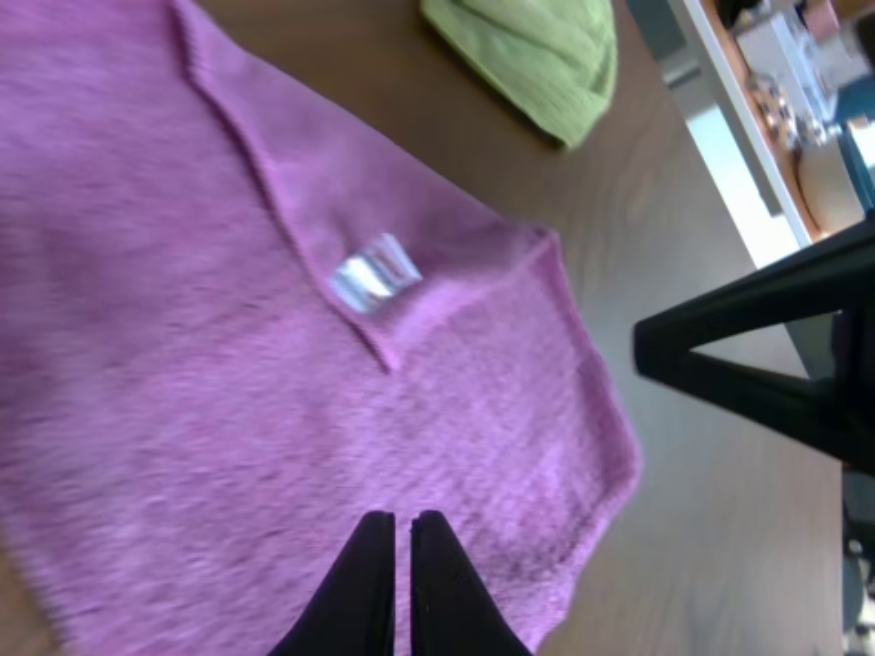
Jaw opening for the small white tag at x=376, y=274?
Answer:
It measures about 0.9 in.
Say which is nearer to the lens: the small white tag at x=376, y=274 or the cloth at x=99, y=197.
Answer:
It looks like the cloth is nearer.
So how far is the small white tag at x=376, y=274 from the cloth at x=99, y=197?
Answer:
Somewhere around 4.1 in.
